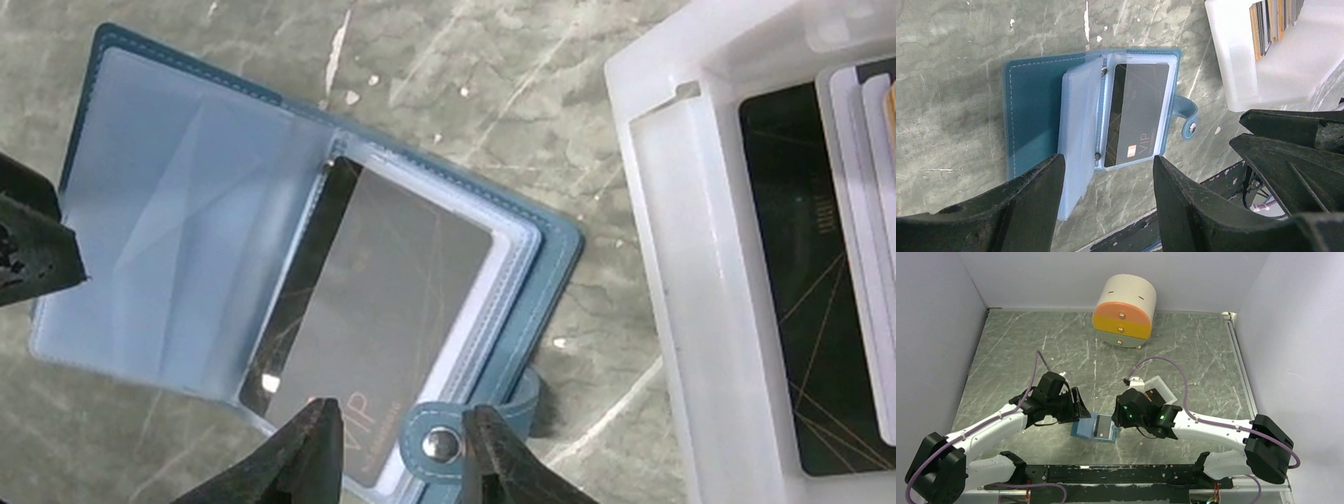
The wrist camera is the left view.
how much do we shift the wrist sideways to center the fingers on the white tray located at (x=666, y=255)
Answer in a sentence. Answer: The TCP must translate sideways to align with the white tray located at (x=666, y=255), by 5.5 cm to the right.
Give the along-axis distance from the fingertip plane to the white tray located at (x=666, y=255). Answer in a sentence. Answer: The gripper's remaining advance to be level with the white tray located at (x=666, y=255) is 3.5 cm.
